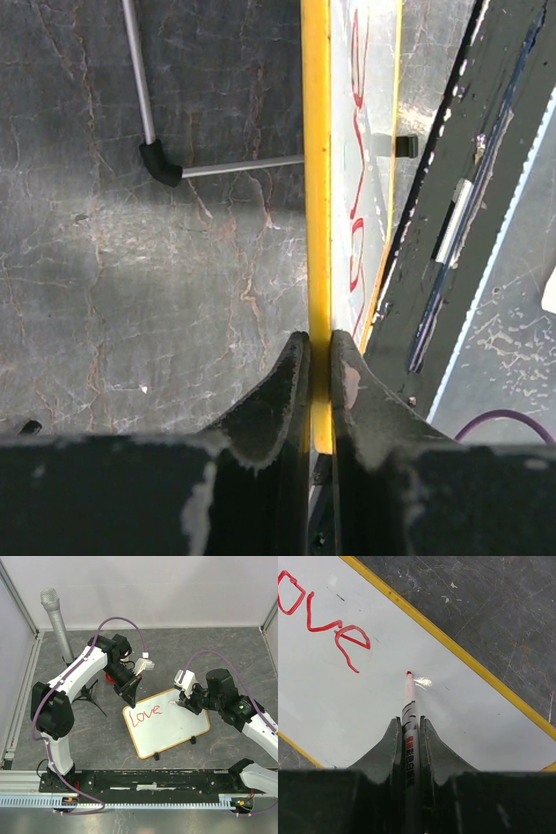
Left or right of the claw is the tripod leg seen at [158, 162]?
A) left B) right
A)
Work out how far the tripod leg seen at [158, 162] is from the camera's viewpoint.
A) 676 mm B) 154 mm C) 252 mm D) 413 mm
C)
